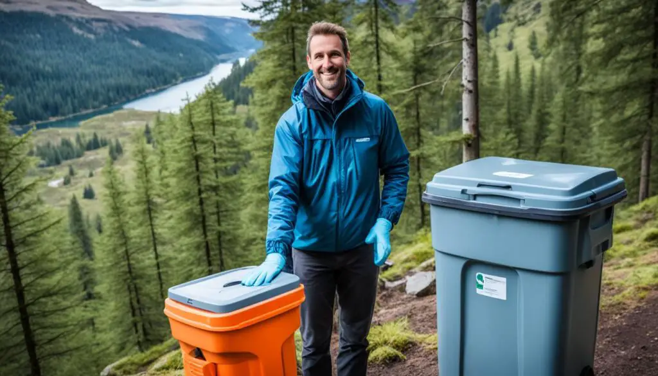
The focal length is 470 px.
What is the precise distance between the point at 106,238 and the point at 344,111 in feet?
72.3

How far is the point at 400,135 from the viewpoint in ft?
9.57

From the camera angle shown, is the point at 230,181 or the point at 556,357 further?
the point at 230,181

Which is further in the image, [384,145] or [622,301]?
[622,301]

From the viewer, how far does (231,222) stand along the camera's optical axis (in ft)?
61.1

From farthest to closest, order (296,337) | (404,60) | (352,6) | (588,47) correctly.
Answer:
(588,47) > (404,60) > (352,6) > (296,337)

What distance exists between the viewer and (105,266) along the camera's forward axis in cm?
2178

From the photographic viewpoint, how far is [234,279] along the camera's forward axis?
250 cm

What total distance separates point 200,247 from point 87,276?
24311 millimetres

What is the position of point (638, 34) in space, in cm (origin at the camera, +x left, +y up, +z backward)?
(-830, 412, -1257)

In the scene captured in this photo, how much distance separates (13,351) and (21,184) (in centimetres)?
755

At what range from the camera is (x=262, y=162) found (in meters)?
14.7

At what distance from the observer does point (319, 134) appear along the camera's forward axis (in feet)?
8.55

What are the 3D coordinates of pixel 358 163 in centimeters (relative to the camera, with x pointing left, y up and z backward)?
(-16, 14, -264)

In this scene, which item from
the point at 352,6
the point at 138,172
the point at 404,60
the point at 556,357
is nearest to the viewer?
the point at 556,357

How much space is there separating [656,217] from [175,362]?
345 inches

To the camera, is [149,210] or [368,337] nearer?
[368,337]

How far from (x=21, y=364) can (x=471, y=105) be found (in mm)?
17783

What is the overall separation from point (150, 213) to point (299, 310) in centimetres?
2132

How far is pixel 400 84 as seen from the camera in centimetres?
1683

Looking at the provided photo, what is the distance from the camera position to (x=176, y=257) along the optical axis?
2172 cm

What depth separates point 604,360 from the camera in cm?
371

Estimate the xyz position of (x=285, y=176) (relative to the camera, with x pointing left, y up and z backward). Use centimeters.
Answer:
(23, 6, -254)
